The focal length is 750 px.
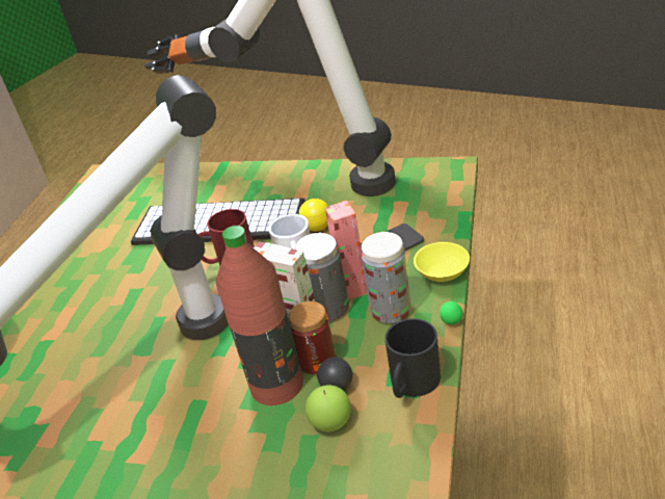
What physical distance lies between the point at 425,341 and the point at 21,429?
670 millimetres

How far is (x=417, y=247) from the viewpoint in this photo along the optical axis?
145.4 centimetres

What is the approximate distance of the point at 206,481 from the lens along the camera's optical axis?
1.094 metres

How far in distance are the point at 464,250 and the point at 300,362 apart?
0.383 metres

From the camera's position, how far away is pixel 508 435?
6.863 feet

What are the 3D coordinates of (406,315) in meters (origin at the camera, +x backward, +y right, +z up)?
(-1.294, 0.129, -0.115)

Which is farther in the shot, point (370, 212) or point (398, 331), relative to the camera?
point (370, 212)

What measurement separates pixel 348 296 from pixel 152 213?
55.1 centimetres

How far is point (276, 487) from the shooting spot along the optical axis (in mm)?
1067

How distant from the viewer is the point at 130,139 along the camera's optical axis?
1.093 metres

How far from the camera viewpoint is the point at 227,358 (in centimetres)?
129.1

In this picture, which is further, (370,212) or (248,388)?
(370,212)

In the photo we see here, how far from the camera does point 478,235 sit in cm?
283.6

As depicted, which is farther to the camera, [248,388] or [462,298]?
[462,298]

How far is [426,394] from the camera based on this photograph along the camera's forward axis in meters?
1.158

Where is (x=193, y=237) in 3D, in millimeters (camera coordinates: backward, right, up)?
(-1223, -225, 19)

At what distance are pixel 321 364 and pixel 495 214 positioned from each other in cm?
189.7

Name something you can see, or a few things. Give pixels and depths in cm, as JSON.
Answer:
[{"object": "jar", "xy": [325, 273], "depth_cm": 125.4}, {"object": "ball", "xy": [451, 313], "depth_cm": 124.6}]
